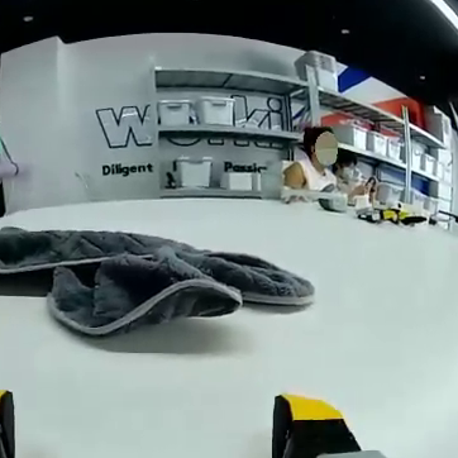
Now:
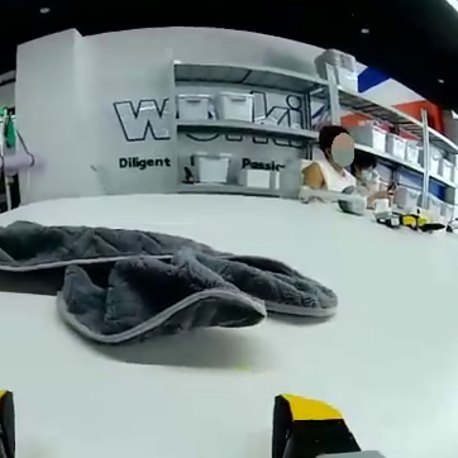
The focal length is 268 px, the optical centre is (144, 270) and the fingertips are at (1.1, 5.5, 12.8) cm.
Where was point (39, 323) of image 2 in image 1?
[31, 323]
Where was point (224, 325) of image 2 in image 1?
[204, 315]
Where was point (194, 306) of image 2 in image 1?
[173, 296]
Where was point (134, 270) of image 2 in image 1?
[118, 267]
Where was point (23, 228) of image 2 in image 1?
[12, 233]
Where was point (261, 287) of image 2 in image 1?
[237, 279]
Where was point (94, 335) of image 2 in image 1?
[82, 328]
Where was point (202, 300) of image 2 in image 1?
[181, 290]
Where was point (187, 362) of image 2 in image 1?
[171, 350]
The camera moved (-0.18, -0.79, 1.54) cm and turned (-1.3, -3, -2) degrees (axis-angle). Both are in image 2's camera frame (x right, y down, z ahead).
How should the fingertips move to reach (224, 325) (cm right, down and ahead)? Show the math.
Same point in image 1: (204, 315)
Lens distortion: too large to triangulate
Estimated depth ≈ 19.3 cm
Right of the camera ≈ 6.1 cm
Down from the camera ≈ 4.2 cm
Offset = (right, down, depth) - fingertips = (6.1, 4.2, 19.3) - (1.1, 5.5, 12.8) = (5.0, -1.3, 6.5) cm
Between the fingers? no
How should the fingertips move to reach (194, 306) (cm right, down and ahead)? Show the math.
Same point in image 1: (173, 296)
Lens distortion: small
Corrected for the turn = (173, 296) rotated by (1.3, 3, 2) degrees = (186, 291)
Disparity in y = 291 - 306 = -15 px
Pixels from centre = 291 - 270 = 21 px
Depth = (focal length · move down - pixels from centre · move ahead) / disparity = (268 · (-0.79) - 21 · 1.54) / (-15) = (-211.72 - 32.34) / (-15) = -244.06 / (-15) = 16.3 cm
Right of the camera = (x - centre x) · depth / focal length = (194 - 144) · 16.3 / 268 = 3.0 cm
Down from the camera = (y - centre y) · depth / focal length = (306 - 270) · 16.3 / 268 = 2.2 cm
Offset = (right, down, depth) - fingertips = (3.0, 2.2, 16.3) - (1.1, 5.5, 12.8) = (1.9, -3.3, 3.5) cm
Between the fingers? no
